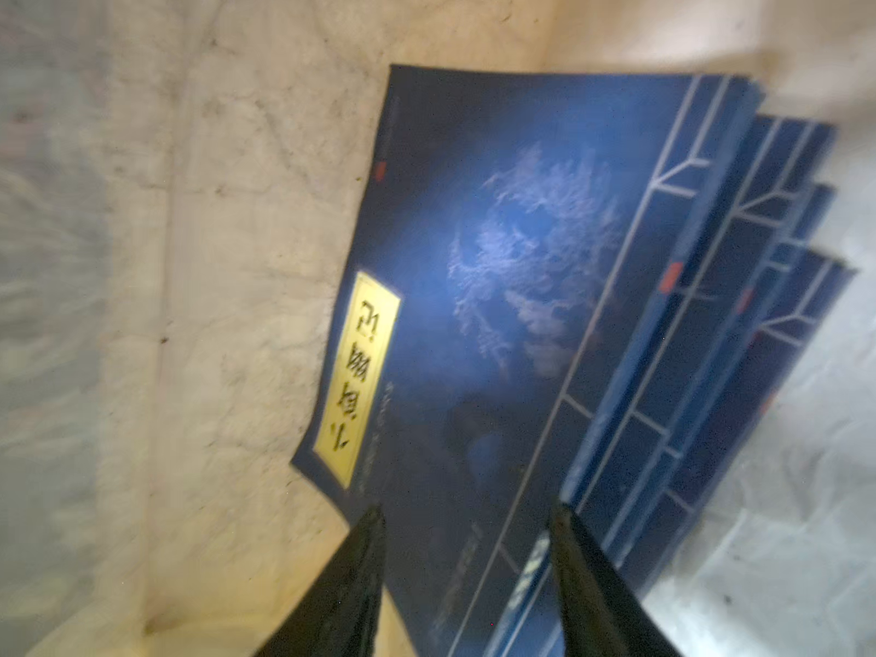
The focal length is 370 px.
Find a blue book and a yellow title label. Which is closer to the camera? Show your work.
Blue book: pixel (541, 190), depth ≈ 10.9 cm
Yellow title label: pixel (373, 302), depth ≈ 16.9 cm
Depths: 10.9 < 16.9
Closer: blue book
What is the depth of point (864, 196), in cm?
9.0
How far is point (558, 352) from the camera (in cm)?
10.8
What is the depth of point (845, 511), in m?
0.09
